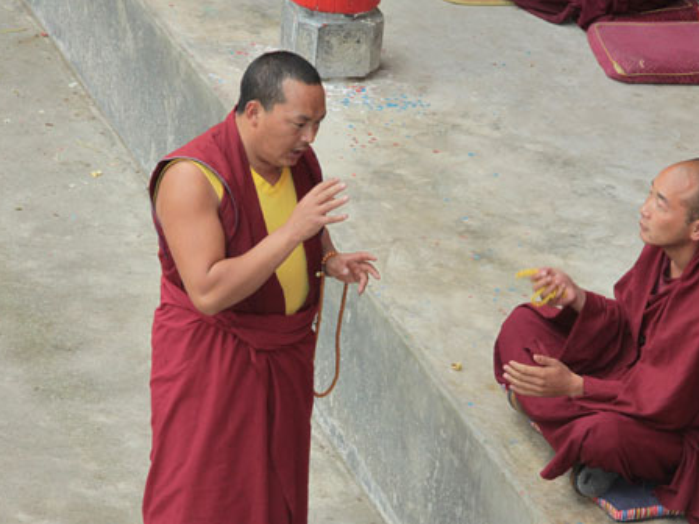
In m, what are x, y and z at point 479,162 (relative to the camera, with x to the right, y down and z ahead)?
(0.51, -0.39, 11.81)

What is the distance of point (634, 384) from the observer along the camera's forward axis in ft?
25.9

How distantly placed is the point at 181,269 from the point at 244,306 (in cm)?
39

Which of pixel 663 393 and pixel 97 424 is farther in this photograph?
pixel 97 424

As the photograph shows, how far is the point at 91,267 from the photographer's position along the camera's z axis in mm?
12305

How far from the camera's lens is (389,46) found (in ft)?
45.3

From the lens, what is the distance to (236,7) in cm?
1428

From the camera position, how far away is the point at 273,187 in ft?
23.7

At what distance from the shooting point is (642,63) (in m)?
13.4

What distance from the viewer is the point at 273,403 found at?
24.5 feet

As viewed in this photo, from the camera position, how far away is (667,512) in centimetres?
788

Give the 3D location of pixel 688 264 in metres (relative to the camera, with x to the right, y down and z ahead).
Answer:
(0.88, 0.01, 7.89)

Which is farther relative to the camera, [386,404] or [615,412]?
[386,404]

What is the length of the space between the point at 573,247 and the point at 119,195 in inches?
134

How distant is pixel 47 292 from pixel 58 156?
2.19 meters

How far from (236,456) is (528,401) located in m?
1.15

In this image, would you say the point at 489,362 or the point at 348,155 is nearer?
the point at 489,362

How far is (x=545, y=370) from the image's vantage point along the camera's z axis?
780cm

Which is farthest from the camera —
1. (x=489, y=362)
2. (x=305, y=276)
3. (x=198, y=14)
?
(x=198, y=14)

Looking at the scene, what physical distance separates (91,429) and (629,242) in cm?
202

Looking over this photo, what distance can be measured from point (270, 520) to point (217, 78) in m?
5.19

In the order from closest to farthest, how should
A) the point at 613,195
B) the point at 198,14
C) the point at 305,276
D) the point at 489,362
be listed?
the point at 305,276 < the point at 489,362 < the point at 613,195 < the point at 198,14

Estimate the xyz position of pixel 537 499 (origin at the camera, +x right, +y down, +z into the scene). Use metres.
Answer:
(0.49, 0.62, 7.94)
